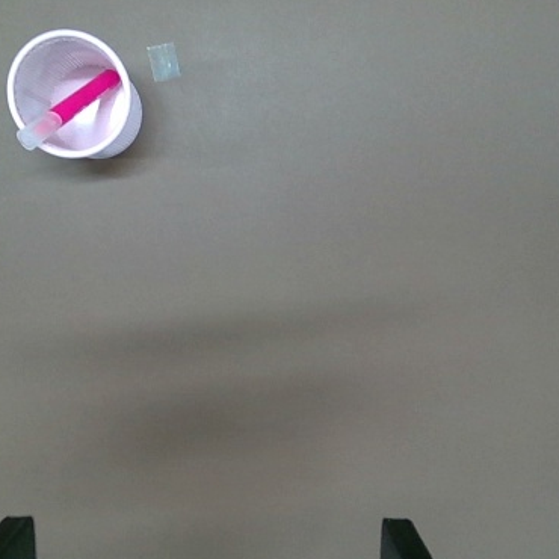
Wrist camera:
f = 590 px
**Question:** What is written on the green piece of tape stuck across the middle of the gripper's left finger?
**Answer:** There's no green tape on that finger; it's just dark.

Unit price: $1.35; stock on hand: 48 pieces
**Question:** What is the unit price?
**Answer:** $1.35

**Question:** the cup at pixel [74, 92] less than 50 cm from the end effector fingertips
True or false?
**Answer:** True

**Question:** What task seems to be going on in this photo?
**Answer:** A gripper seems to be working at a tabletop task of handling a container or the item in it.

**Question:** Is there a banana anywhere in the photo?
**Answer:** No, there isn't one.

